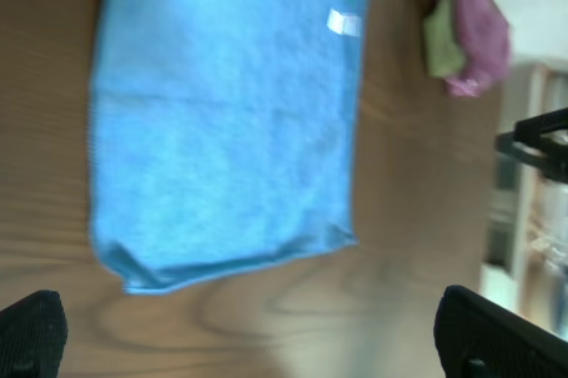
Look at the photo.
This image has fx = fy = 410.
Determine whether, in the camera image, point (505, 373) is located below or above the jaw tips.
below
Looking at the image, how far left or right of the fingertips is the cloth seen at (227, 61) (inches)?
0.5 to the left
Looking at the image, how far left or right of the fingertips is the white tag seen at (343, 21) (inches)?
4.6 to the right
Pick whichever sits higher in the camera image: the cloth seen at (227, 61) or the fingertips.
the cloth seen at (227, 61)
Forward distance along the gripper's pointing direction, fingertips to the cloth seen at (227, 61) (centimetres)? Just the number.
28.3
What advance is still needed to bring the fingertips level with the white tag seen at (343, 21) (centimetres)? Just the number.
42.4
